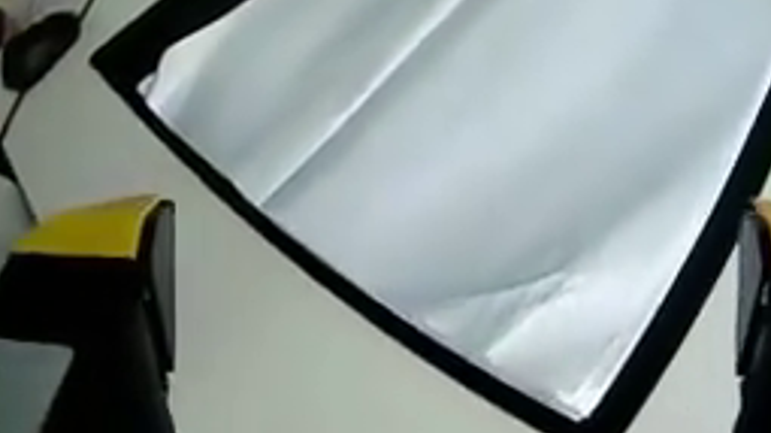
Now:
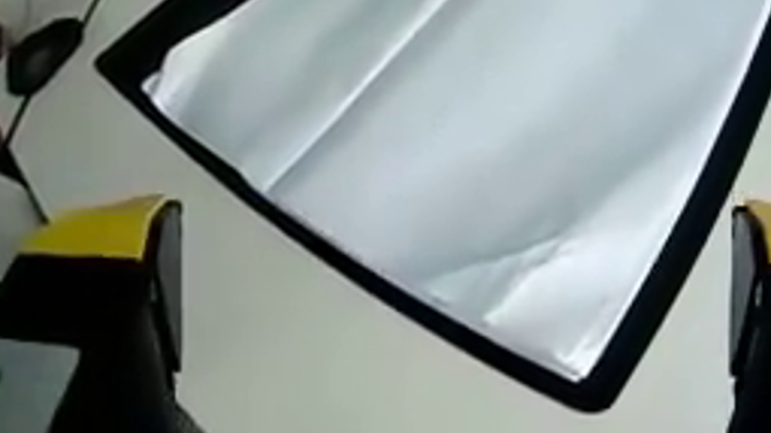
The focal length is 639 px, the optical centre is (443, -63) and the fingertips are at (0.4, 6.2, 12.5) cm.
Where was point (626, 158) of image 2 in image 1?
[636, 188]
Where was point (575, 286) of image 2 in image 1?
[580, 323]
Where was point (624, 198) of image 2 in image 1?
[632, 231]
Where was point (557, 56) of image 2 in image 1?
[568, 72]
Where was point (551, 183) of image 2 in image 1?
[560, 209]
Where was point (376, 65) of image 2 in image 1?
[380, 73]
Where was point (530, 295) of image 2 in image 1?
[533, 331]
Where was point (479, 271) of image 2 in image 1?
[480, 303]
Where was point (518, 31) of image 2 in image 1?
[528, 44]
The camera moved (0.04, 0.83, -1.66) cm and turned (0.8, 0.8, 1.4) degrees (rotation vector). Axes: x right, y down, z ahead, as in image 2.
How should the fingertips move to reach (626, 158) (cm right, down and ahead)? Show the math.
In image 1: (636, 188)
Lens distortion: too large to triangulate
Depth ≈ 25.5 cm
Right of the camera ≈ 7.8 cm
Down from the camera ≈ 9.5 cm
Offset = (right, down, depth) - fingertips = (7.8, 9.5, 25.5) - (0.4, 6.2, 12.5) = (7.4, 3.3, 13.0) cm
Is that point where the fingertips would close? no
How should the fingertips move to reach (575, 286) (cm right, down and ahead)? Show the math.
In image 1: (580, 323)
Lens distortion: too large to triangulate
Depth ≈ 20.9 cm
Right of the camera ≈ 4.9 cm
Down from the camera ≈ 13.0 cm
Offset = (right, down, depth) - fingertips = (4.9, 13.0, 20.9) - (0.4, 6.2, 12.5) = (4.5, 6.8, 8.4) cm
Is that point where the fingertips would close? no
